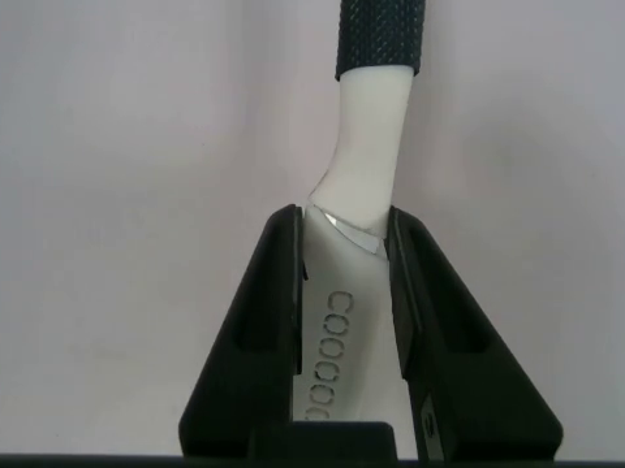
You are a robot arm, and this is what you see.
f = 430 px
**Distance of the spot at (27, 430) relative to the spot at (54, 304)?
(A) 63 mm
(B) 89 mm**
A

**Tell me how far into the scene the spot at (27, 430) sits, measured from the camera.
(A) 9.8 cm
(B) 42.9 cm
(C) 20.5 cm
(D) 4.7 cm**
C

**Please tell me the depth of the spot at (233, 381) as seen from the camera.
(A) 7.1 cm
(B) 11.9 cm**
A

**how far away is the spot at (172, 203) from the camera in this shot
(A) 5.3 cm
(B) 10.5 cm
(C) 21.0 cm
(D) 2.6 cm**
C

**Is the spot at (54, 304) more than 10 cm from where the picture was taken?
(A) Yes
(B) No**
A

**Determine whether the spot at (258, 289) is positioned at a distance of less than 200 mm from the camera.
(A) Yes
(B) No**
A

